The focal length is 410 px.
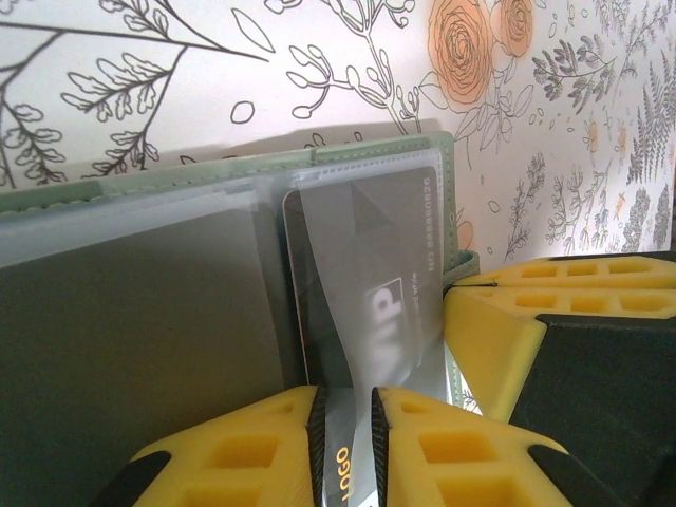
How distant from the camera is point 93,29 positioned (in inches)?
2.68

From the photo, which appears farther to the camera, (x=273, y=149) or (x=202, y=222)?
(x=273, y=149)

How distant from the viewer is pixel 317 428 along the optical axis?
77 mm

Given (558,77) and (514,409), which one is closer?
(514,409)

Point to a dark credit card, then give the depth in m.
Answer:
(364, 254), 0.100 m

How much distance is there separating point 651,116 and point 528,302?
294 millimetres

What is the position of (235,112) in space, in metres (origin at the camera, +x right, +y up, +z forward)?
(-0.023, 0.030, 0.087)

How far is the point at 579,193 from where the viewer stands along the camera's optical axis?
228 mm

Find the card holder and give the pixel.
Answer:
(211, 169)

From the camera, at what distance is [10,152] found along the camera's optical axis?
2.47 inches

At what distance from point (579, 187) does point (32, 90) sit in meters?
0.243

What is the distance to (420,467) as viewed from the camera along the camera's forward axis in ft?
0.196

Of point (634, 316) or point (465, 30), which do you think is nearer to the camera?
point (634, 316)

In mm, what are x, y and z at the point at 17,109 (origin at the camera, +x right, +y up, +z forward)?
(-50, 22, 63)

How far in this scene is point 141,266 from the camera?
6.5cm

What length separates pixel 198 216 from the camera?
7.1 cm

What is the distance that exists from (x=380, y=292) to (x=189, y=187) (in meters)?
0.054

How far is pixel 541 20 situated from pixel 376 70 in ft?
0.356

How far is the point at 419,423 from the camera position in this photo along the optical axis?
2.83 inches
